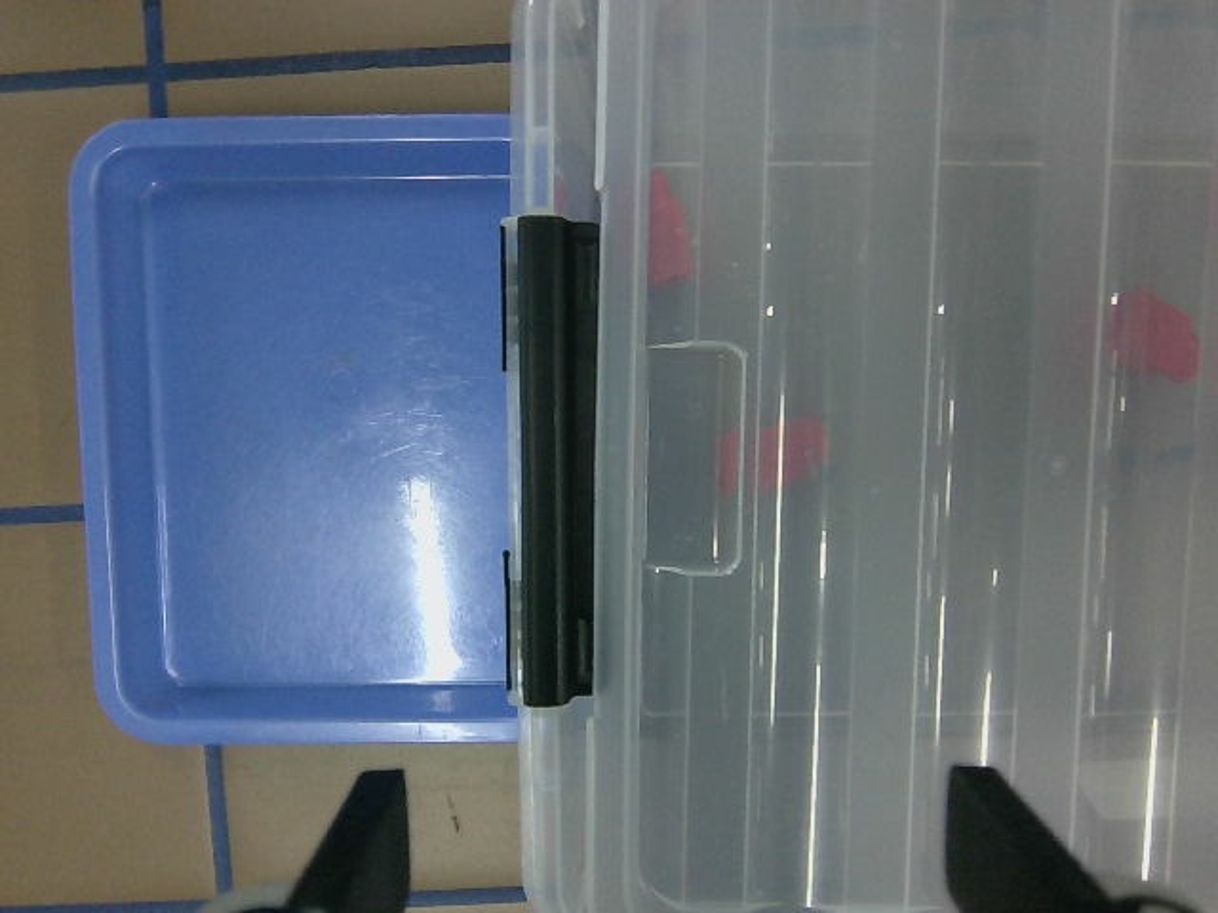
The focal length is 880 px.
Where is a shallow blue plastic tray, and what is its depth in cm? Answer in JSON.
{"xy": [294, 436], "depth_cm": 49.0}
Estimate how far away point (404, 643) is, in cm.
49.9
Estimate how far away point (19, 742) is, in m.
0.51
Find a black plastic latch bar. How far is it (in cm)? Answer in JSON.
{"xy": [556, 248], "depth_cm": 31.4}
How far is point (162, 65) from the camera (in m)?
0.48
